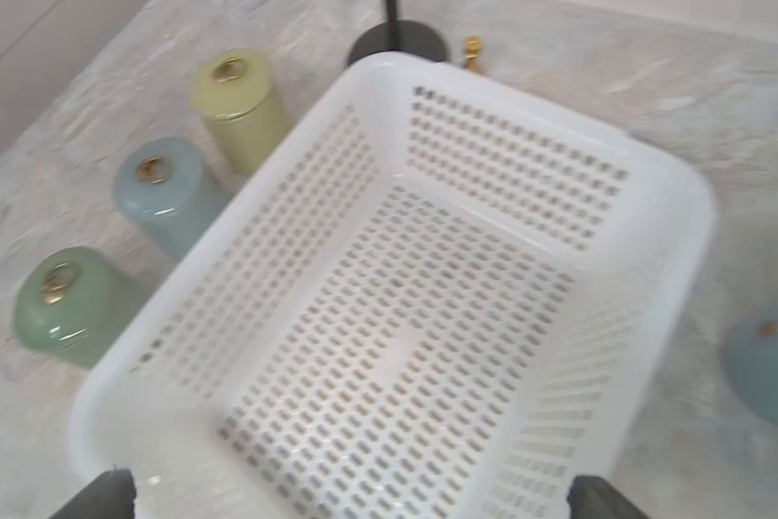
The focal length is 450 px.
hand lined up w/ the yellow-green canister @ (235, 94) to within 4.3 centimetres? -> nope
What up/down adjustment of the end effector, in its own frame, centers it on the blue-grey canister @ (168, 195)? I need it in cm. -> For the arm to point straight at the blue-grey canister @ (168, 195), its up/down shift in the gripper's frame is 5 centimetres down.
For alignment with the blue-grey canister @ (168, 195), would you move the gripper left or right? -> Pretty sure it's left.
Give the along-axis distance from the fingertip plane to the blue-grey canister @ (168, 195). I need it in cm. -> About 27 centimetres along the axis.
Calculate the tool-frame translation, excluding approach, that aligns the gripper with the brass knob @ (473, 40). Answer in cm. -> The sideways and vertical offset from the gripper's axis to the brass knob @ (473, 40) is 12 centimetres right and 4 centimetres up.
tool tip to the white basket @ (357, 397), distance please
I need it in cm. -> Distance is 27 centimetres.
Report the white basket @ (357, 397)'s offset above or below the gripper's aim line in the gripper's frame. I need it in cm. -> The gripper's vertical error to the white basket @ (357, 397), expressed in its own frame, is 18 centimetres down.
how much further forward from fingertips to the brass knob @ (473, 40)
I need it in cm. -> The brass knob @ (473, 40) is 41 centimetres ahead.
